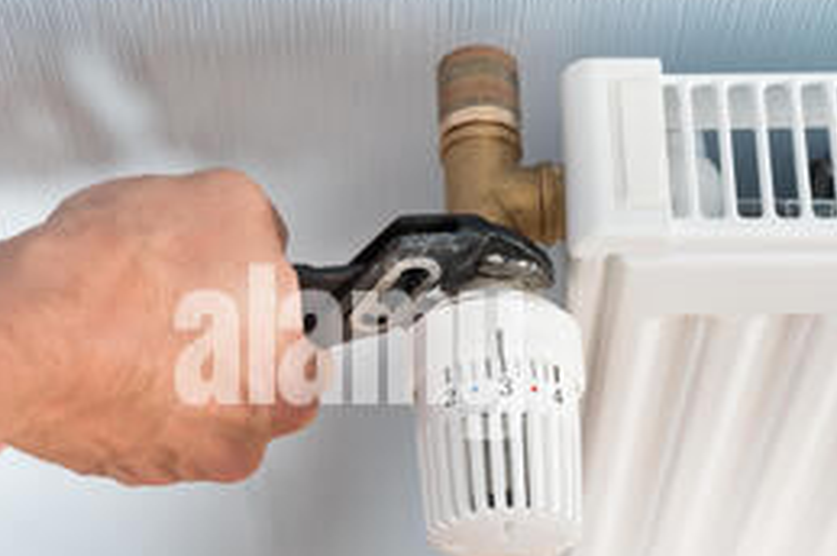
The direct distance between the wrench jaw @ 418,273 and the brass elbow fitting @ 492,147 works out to 5 centimeters.
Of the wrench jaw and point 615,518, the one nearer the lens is the wrench jaw.
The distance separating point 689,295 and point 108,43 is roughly 20 centimeters.
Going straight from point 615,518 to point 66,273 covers 28 centimeters.
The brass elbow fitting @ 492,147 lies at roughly 63 centimeters from the camera.
